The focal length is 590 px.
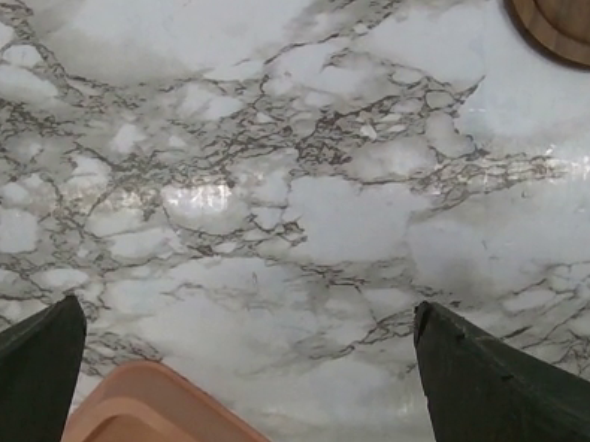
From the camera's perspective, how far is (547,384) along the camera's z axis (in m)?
0.093

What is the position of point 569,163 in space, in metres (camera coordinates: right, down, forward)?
(0.128, -0.027, 0.277)

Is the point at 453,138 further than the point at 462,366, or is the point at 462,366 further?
the point at 453,138

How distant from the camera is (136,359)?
0.898 feet

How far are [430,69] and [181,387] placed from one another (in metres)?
0.187

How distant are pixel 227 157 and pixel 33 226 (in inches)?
3.83

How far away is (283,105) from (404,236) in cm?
8.3

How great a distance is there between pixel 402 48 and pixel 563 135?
85 mm

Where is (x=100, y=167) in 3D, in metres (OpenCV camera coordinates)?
(-0.091, -0.025, 0.271)

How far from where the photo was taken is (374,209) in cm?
27.5

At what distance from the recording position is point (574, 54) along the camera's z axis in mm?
269

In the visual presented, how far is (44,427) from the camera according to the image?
0.121 metres

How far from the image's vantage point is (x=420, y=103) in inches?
10.80

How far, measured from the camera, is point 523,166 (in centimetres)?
27.7

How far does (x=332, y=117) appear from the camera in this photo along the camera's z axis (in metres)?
0.273

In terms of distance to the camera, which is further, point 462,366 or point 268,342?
point 268,342

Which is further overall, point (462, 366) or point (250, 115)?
point (250, 115)

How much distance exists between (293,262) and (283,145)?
0.054 meters

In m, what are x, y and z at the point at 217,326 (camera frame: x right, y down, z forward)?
(-0.037, 0.050, 0.275)

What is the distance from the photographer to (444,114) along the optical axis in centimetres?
27.5

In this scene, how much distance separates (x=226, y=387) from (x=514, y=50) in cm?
20.7
